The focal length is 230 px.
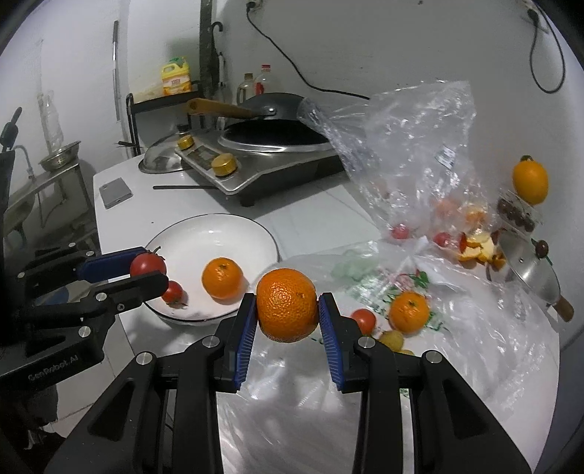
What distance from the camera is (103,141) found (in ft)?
3.184

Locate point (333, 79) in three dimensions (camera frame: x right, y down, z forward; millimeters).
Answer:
(131, -490, 579)

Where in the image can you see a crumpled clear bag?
(413, 153)

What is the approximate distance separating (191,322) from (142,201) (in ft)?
1.171

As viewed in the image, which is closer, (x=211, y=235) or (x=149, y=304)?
(x=149, y=304)

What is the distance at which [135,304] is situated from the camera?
0.107m

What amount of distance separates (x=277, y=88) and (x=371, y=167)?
22.06 inches

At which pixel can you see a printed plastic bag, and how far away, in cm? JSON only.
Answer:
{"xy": [402, 278], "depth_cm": 24.3}

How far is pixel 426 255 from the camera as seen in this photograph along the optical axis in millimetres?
237

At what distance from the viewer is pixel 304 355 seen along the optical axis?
0.195 metres

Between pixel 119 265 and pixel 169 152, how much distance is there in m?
0.579

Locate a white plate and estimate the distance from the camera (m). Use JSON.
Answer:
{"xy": [213, 223], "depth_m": 0.312}

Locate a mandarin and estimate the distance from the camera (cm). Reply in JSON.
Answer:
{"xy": [221, 277], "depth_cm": 21.2}

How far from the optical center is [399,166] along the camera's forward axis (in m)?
0.306

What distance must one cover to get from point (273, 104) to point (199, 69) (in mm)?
755

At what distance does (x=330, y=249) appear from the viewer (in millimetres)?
274

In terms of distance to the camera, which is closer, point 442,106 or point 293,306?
point 293,306

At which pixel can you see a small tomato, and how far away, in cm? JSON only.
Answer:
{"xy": [173, 292], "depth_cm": 20.8}

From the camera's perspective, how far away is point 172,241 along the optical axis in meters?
0.285

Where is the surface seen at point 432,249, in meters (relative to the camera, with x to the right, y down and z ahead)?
(0.169, 0.014, 0.236)

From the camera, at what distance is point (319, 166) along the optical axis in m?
0.442
